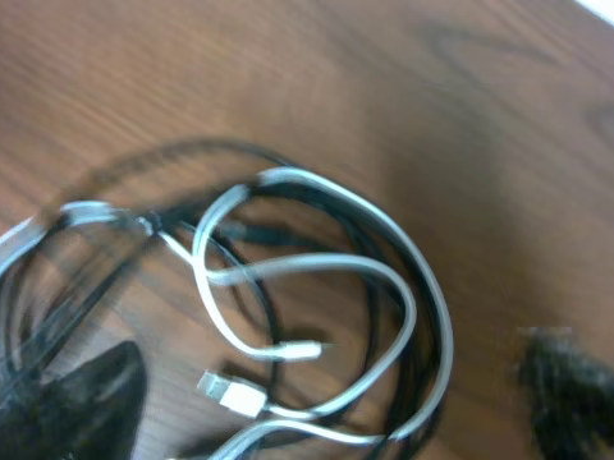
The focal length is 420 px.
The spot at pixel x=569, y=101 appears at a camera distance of twenty-nine centimetres.
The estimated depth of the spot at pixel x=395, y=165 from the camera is twenty-five centimetres.
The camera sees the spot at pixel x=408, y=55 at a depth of twenty-seven centimetres.
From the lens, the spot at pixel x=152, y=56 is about twenty-three centimetres away.
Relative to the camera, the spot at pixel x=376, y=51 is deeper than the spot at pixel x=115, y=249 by six centimetres.
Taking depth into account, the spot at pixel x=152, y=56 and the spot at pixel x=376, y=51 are thirteen centimetres apart.
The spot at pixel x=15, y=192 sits twenty centimetres from the camera.
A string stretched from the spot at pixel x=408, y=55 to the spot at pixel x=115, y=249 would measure twenty-one centimetres.
